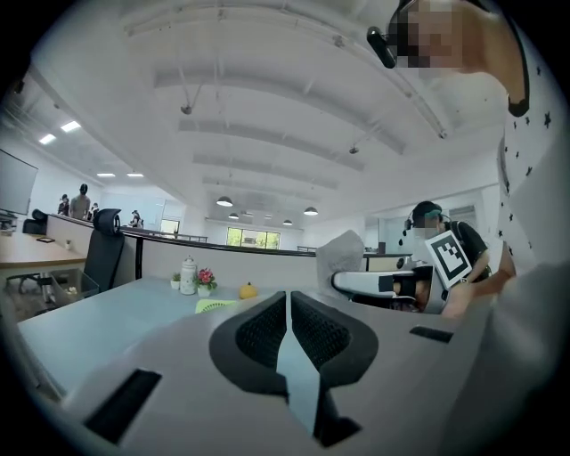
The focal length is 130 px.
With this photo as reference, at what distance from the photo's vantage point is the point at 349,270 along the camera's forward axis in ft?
0.63

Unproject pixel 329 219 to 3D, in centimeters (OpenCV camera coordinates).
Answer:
(179.6, -31.7, 534.7)

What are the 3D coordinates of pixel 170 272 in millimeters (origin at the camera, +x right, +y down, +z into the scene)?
(-719, 282, 669)

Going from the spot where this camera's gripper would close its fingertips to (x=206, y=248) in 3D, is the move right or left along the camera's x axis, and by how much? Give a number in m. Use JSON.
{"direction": "left", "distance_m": 0.497}

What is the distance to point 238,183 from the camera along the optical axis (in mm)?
5025

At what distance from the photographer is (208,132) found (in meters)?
2.59

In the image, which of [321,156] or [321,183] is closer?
[321,156]

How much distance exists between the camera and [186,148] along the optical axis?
3005mm

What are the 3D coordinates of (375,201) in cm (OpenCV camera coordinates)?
(268.1, -76.1, 353.0)

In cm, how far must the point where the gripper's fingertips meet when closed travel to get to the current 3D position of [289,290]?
86.7

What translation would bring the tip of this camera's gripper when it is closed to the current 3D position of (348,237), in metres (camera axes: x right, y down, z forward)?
(0.090, -0.038, 0.087)

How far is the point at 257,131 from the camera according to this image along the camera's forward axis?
9.361 feet

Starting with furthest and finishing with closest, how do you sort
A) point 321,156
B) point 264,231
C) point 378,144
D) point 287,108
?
point 264,231, point 321,156, point 378,144, point 287,108

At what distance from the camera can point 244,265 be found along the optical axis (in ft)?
2.68

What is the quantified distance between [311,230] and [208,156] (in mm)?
4973

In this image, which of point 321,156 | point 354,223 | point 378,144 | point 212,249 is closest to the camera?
point 212,249

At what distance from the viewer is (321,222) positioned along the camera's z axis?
564.8 centimetres

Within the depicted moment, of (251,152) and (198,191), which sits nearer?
(251,152)

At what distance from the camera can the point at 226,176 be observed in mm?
4582

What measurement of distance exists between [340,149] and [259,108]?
7.432 feet

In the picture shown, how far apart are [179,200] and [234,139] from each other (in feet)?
8.58

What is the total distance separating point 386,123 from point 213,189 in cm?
599.5

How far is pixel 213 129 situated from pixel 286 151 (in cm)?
199.3

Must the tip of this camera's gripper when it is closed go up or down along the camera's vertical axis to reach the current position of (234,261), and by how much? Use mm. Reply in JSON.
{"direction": "down", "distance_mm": 161}

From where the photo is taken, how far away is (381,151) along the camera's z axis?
277.0cm

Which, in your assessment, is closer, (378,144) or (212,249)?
(212,249)

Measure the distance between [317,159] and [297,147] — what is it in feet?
2.78
